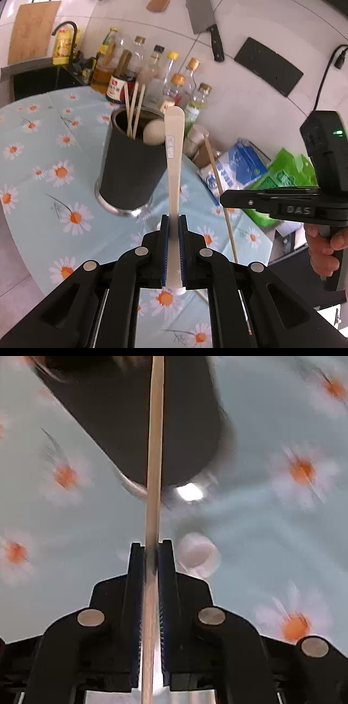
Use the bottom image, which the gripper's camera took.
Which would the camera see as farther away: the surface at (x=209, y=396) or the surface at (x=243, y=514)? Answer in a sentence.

Depth comparison of the surface at (x=209, y=396) and the surface at (x=243, y=514): the farther is the surface at (x=243, y=514).

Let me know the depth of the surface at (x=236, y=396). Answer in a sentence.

From the lens, the surface at (x=236, y=396) is about 315 millimetres away.

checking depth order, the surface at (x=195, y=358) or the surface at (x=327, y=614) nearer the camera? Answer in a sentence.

Between the surface at (x=195, y=358) and the surface at (x=327, y=614), the one more in the foreground is the surface at (x=195, y=358).

